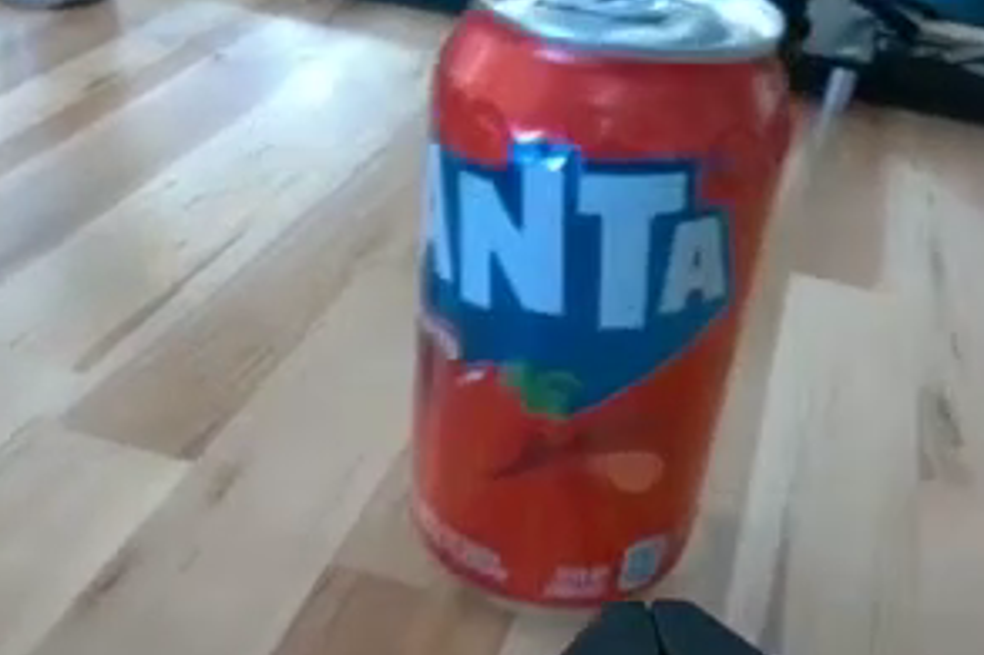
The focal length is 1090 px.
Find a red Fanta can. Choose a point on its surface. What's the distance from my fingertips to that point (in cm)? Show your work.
Where the fingertips would meet: at (655, 654), depth ≈ 11.0 cm
Red Fanta can: at (609, 136), depth ≈ 17.0 cm
Forward = object depth - fingertip depth = 17.0 - 11.0 = 6.0 cm
Right of the fingertips ≈ -0.2 cm
Down from the fingertips ≈ -7.0 cm
Distance = sqrt(forward^2 + right^2 + down^2) = sqrt(6.0^2 + (-0.2)^2 + (-7.0)^2) = 9.2 cm
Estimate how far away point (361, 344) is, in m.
0.32
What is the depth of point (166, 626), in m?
0.22
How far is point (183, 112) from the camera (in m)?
0.43
